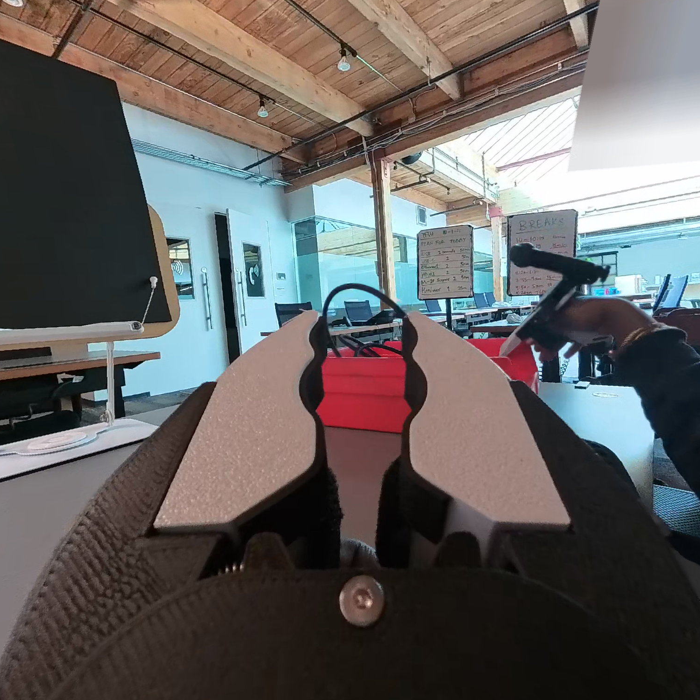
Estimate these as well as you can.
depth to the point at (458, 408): 8 cm
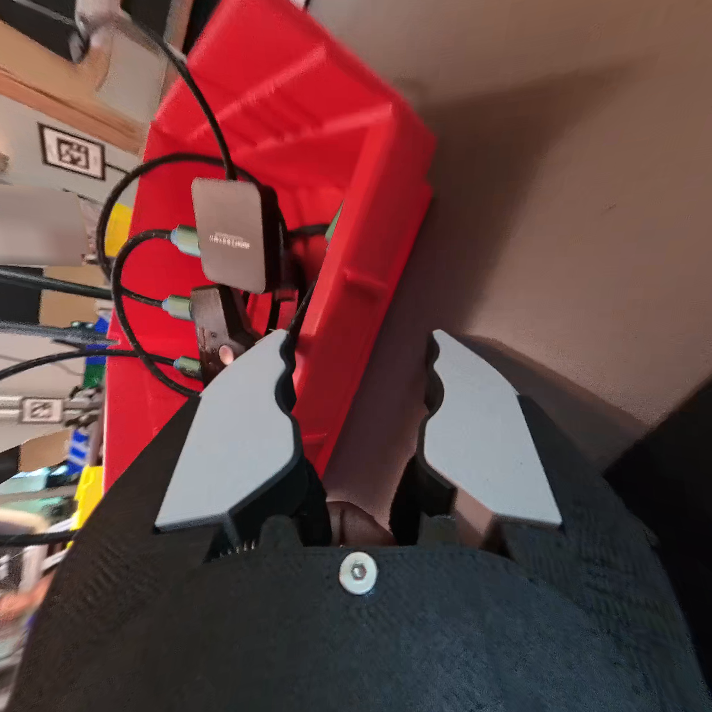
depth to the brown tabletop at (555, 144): 12 cm
